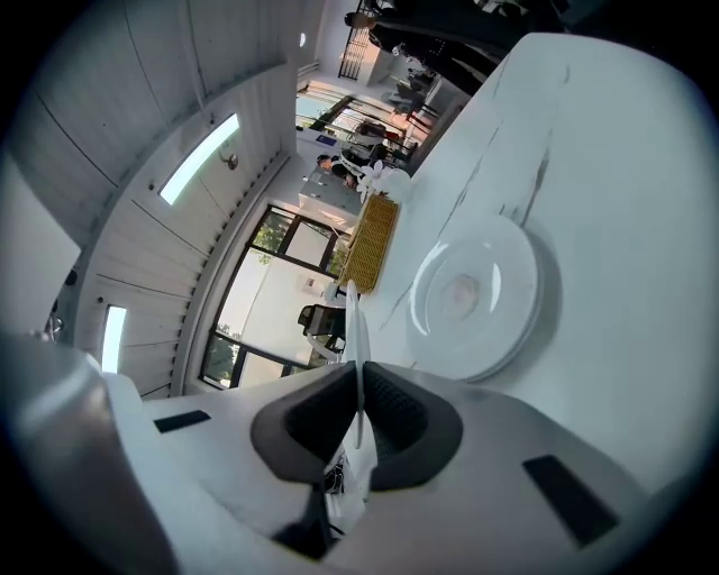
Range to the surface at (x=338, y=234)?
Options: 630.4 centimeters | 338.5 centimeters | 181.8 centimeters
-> 338.5 centimeters
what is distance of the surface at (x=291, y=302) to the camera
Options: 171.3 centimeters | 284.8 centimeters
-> 284.8 centimeters
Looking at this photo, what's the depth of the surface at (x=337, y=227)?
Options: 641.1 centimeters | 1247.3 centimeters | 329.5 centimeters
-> 329.5 centimeters
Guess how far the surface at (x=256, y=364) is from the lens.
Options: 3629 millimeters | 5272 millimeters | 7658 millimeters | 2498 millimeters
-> 2498 millimeters
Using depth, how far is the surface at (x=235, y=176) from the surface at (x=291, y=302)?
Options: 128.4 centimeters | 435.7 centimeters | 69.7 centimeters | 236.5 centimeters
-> 236.5 centimeters
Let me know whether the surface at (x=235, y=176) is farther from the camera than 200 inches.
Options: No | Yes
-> No
